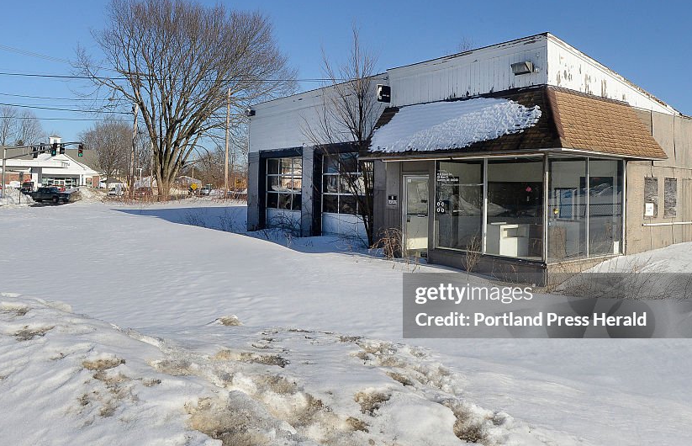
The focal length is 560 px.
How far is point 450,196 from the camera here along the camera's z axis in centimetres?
1416

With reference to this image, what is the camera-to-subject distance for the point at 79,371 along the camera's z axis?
4.44 m

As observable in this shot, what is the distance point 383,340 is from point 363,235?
11054 mm

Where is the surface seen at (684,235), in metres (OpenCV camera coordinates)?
(10.00, 0.35, 17.19)

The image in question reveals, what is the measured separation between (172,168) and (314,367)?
40.1 meters

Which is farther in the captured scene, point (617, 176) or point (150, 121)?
point (150, 121)

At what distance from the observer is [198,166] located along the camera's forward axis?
54.0 m

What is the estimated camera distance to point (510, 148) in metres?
11.6

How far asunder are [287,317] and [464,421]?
4.99m

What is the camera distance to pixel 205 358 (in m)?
5.37

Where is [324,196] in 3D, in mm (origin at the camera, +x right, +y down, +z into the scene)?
(-809, -970, 20471)

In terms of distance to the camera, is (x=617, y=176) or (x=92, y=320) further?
(x=617, y=176)

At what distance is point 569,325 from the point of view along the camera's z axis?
31.1ft

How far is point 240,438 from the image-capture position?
375 cm

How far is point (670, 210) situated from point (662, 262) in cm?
319

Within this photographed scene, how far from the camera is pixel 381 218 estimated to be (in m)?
16.8

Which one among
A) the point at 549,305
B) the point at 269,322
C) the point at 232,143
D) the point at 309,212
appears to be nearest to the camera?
the point at 269,322

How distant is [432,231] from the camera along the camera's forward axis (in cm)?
1480

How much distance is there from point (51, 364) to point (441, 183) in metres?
11.2

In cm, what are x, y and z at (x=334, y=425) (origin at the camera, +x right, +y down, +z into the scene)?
(-9, 151, 423)

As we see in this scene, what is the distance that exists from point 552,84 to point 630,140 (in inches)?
101

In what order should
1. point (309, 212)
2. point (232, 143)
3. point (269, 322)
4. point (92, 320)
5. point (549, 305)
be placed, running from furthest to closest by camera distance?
1. point (232, 143)
2. point (309, 212)
3. point (549, 305)
4. point (269, 322)
5. point (92, 320)

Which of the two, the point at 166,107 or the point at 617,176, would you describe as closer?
the point at 617,176
